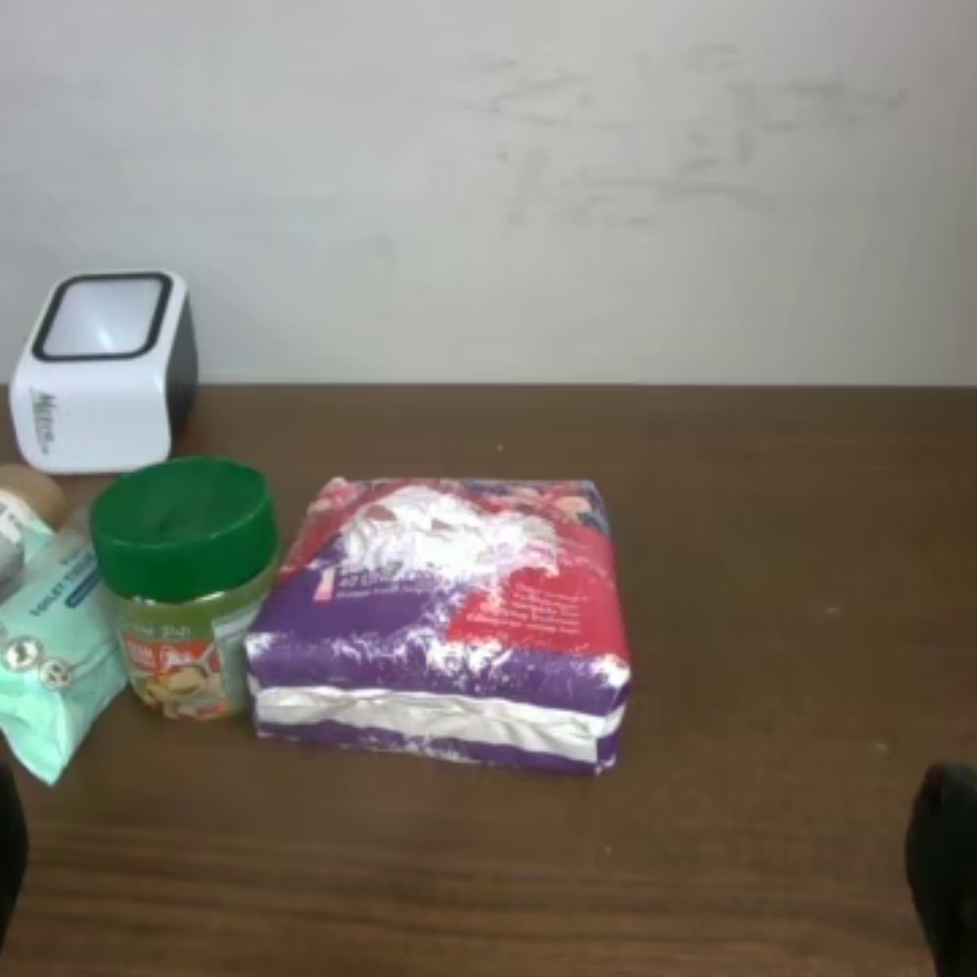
<question>To grasp the green lid, what opening width is needed?</question>
<answer>About 6.1 centimetres</answer>
